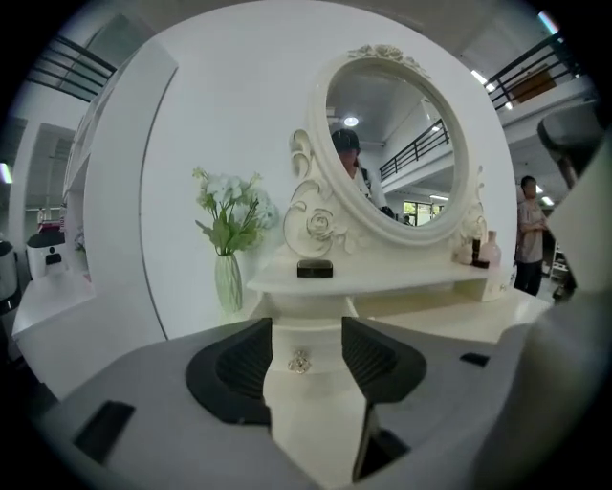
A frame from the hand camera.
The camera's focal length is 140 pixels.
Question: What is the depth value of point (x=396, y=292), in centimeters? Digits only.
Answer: 32.8

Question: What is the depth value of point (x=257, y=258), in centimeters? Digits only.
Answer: 38.7

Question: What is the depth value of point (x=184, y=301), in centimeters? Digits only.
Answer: 41.4

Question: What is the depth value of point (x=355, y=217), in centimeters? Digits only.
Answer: 32.2

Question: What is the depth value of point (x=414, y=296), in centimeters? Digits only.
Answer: 32.3

